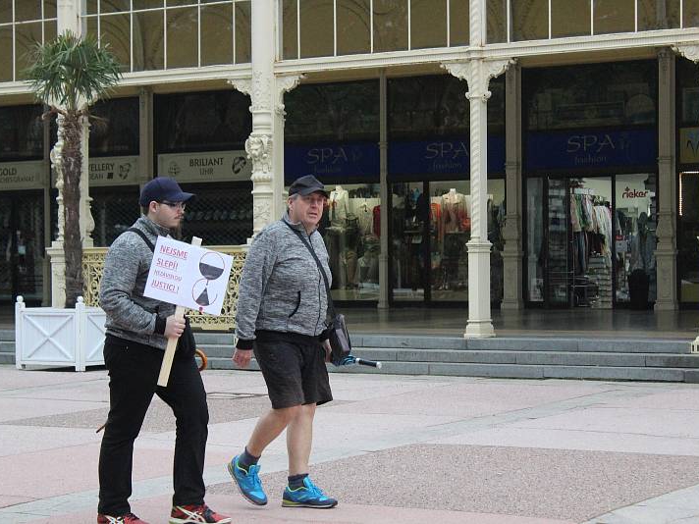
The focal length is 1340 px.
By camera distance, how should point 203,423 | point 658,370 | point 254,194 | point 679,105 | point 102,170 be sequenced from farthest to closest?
point 102,170, point 679,105, point 254,194, point 658,370, point 203,423

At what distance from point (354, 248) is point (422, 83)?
11.4ft

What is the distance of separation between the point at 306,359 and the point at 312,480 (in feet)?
3.82

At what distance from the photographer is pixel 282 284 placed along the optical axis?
24.7 feet

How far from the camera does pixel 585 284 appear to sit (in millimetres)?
24525

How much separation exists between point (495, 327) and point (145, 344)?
1257 centimetres

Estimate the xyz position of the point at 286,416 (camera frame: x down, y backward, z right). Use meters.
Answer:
(0.87, -7.50, -0.36)

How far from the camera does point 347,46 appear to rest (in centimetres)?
1797

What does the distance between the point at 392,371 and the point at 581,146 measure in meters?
9.09

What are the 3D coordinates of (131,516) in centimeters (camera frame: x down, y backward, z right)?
(131, -684, -112)

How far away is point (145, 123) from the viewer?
27.3m

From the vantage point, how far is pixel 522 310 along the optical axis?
23884mm

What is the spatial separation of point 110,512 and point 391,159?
19.1 meters

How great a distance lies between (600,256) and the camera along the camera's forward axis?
960 inches

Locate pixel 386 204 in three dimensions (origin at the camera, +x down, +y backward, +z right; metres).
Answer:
(-1.10, -25.64, 0.71)

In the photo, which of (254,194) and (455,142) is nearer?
(254,194)

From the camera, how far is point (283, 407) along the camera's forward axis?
294 inches

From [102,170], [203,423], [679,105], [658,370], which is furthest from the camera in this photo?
[102,170]

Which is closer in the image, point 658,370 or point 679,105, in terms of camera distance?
point 658,370

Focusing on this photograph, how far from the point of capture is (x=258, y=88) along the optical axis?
18.2 metres

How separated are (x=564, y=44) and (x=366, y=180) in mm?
9544

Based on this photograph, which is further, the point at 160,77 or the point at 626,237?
the point at 626,237

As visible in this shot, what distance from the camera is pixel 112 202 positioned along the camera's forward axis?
2783cm
